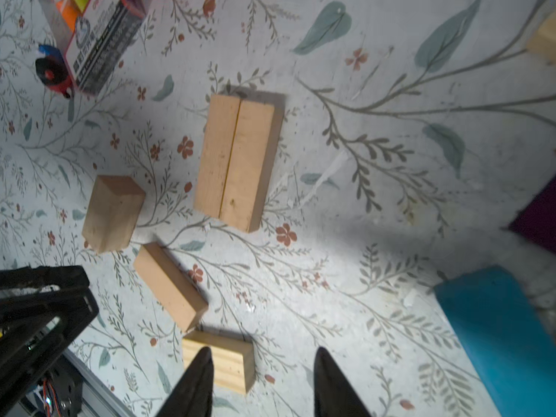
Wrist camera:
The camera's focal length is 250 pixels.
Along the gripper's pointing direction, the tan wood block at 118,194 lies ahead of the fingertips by 0.133 m.
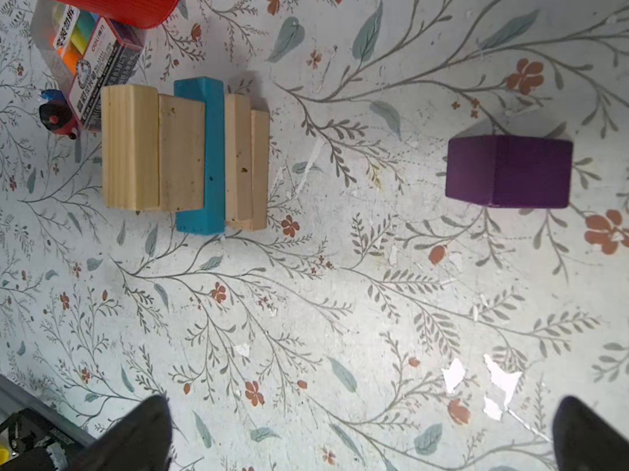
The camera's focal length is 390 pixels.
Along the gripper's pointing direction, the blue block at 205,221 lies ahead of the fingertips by 0.143 m.
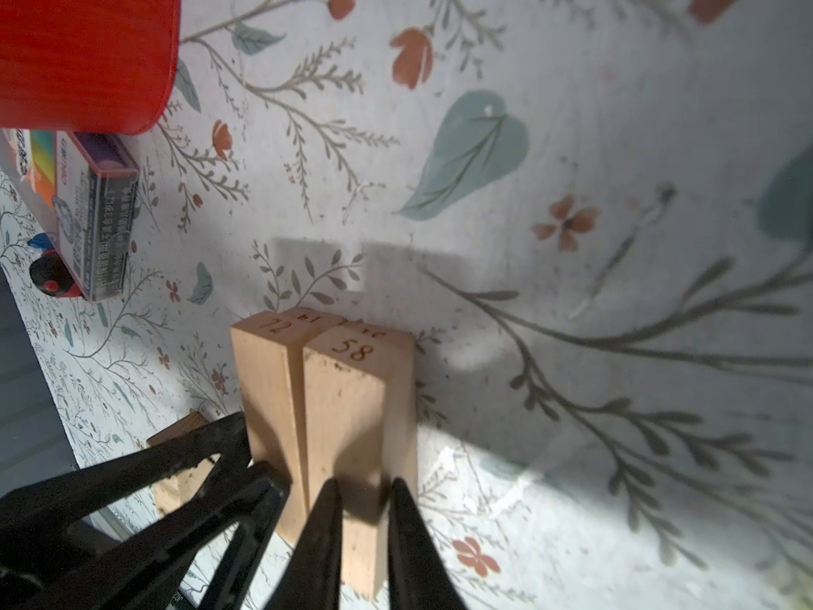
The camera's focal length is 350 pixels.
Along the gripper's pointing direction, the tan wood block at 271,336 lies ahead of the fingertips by 0.020 m.
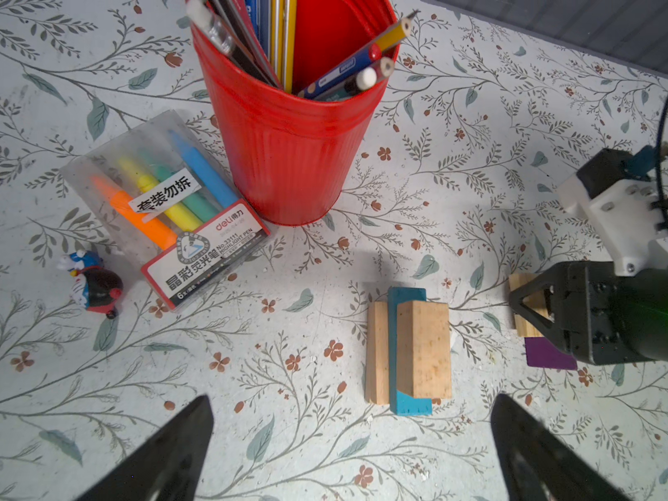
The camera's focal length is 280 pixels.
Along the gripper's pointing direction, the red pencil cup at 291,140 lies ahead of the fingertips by 0.096 m.
